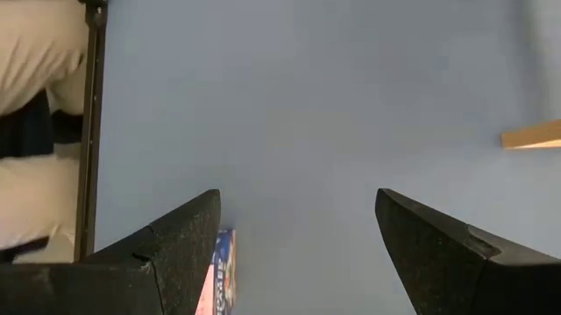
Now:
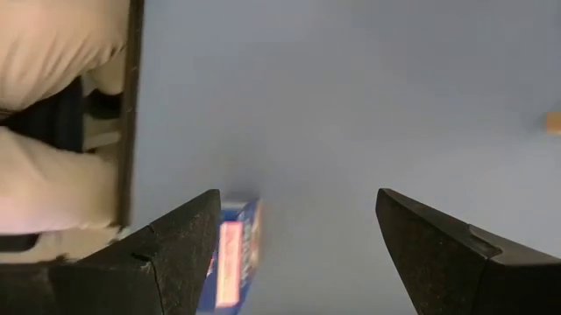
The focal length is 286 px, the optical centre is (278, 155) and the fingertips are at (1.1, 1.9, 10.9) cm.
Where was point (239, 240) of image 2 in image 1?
[213, 280]
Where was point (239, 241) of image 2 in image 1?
[214, 281]
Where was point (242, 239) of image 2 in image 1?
[216, 278]
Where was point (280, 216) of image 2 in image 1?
[255, 248]
